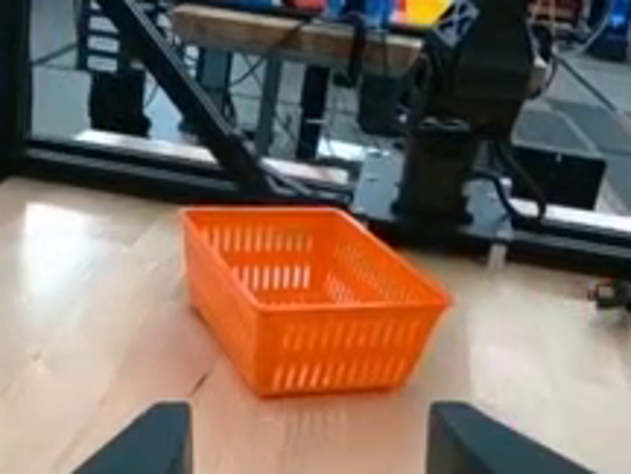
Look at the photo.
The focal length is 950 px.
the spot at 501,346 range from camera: 599 millimetres
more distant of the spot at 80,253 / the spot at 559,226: the spot at 559,226
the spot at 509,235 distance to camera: 758 millimetres
